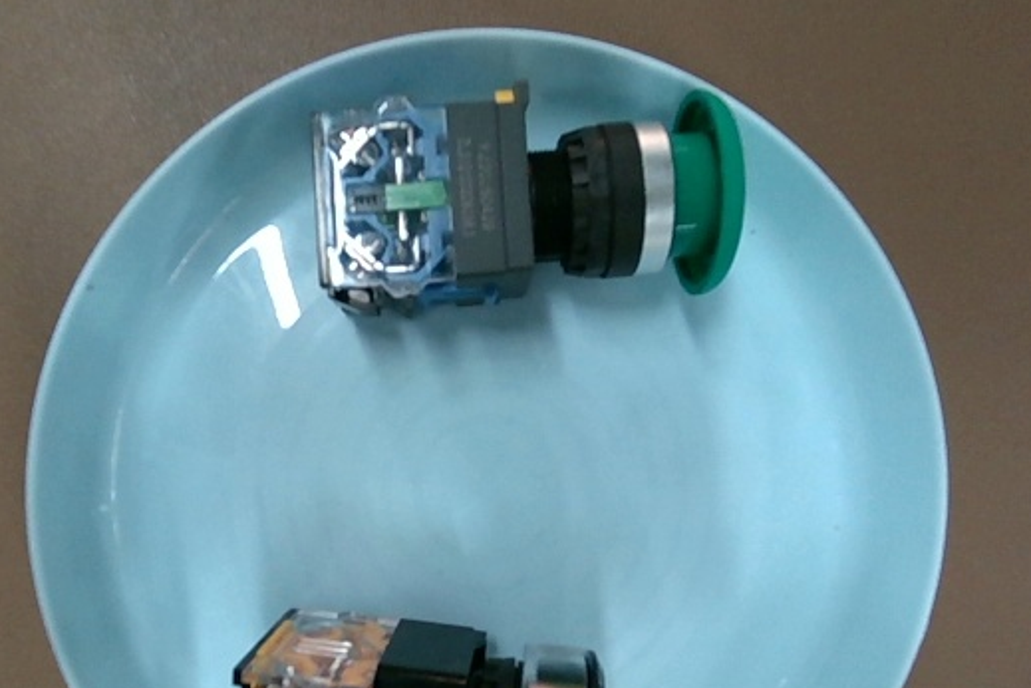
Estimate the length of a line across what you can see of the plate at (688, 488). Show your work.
Actual span ≈ 18.2 cm
Opposite edges: (28, 467), (944, 467)
Apparent span = 944 - 28 = 916 px
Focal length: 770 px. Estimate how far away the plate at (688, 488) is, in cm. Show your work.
Depth = focal length × actual span / apparent span = 770 × 18.2 / 916 = 15.3 cm
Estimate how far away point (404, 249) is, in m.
0.142
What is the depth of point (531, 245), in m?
0.141
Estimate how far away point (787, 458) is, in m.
0.167
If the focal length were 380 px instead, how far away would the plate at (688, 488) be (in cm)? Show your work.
Depth = focal length × actual span / apparent span = 380 × 18.2 / 916 = 7.6 cm
